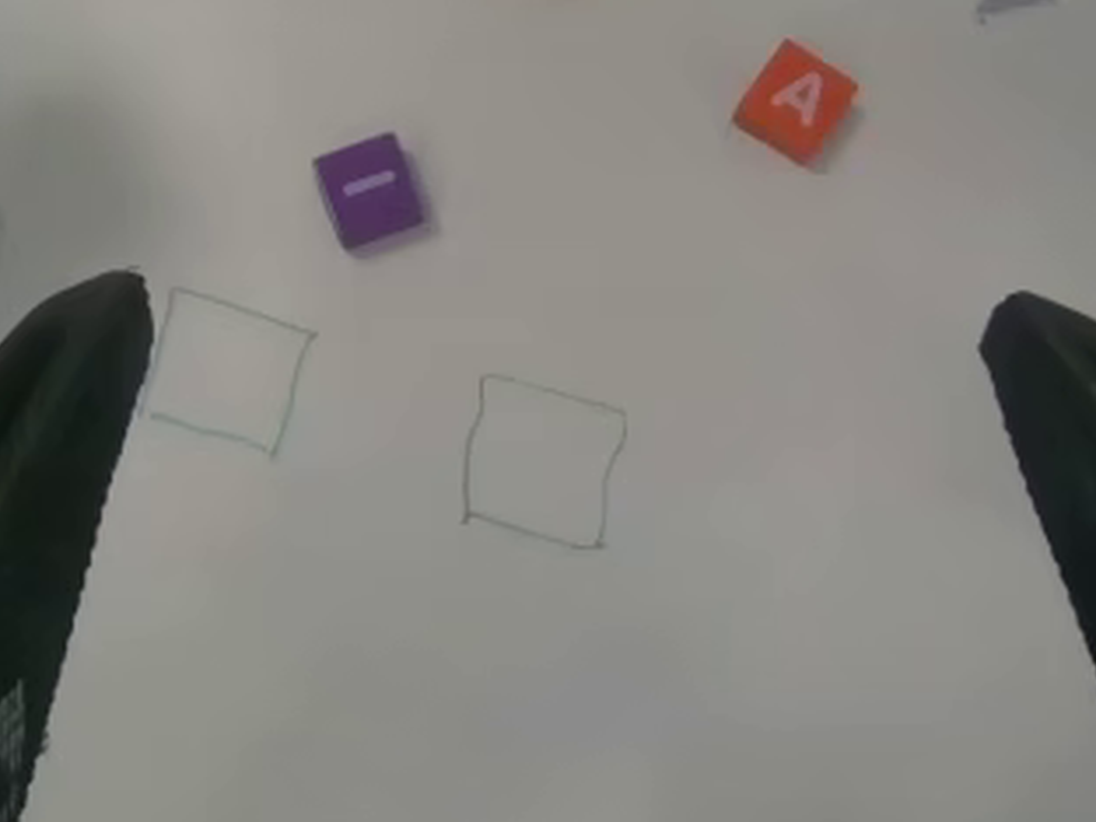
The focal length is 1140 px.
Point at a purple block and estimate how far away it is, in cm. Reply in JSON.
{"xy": [365, 180], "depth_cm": 37.8}
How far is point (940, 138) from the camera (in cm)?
39.5
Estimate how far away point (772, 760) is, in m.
0.362
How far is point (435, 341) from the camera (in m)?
0.386
